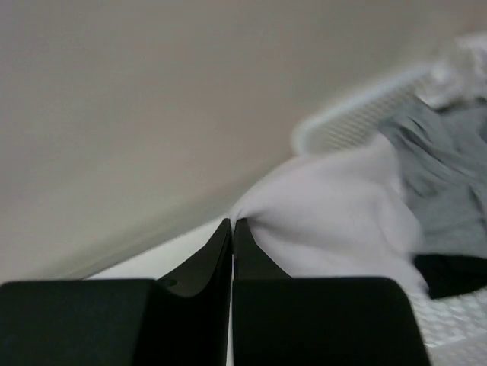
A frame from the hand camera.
**How far am I from the garment at (440, 146), measured at the fingertips? [centimeters] Tell me briefly.**
About 35.5cm straight-line.

